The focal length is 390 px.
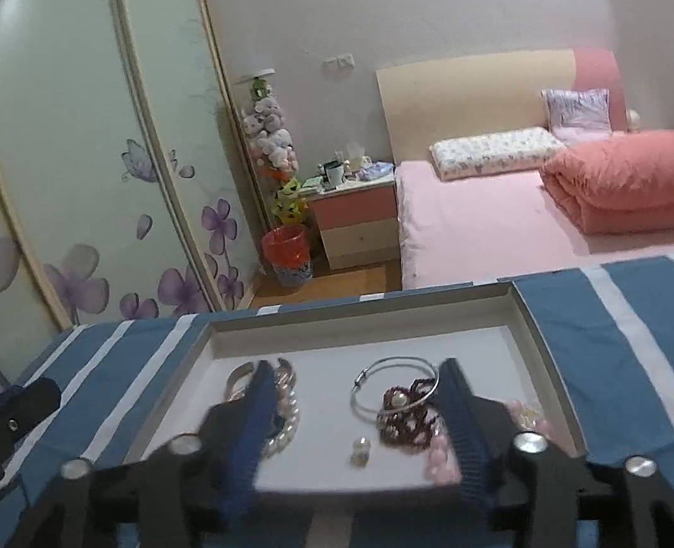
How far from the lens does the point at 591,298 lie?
0.336 m

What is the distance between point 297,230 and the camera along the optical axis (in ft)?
7.142

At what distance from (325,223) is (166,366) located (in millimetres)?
1711

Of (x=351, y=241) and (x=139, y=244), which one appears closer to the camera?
(x=139, y=244)

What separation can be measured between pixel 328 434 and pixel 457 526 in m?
0.125

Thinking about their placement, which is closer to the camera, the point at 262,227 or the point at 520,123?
the point at 520,123

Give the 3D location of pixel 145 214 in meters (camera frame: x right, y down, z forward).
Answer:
(-0.753, -0.230, 1.391)

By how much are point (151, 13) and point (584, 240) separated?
2010 mm

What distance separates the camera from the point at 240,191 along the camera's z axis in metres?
2.194

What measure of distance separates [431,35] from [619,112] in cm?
119.9

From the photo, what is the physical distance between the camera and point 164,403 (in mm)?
316

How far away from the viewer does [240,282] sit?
2.046m

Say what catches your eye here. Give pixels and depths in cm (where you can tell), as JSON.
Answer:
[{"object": "shallow white tray", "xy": [360, 310], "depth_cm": 38.2}, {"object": "flowered wardrobe", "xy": [11, 178]}, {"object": "silver bangle", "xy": [391, 388]}, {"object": "small ring", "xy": [361, 451]}]

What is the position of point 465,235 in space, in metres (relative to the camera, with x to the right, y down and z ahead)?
(0.417, -0.127, 1.219)

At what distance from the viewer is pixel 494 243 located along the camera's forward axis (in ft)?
3.692

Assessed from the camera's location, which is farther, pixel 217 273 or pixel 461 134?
pixel 461 134

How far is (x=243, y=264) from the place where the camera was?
211.5 cm

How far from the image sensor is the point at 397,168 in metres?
2.073
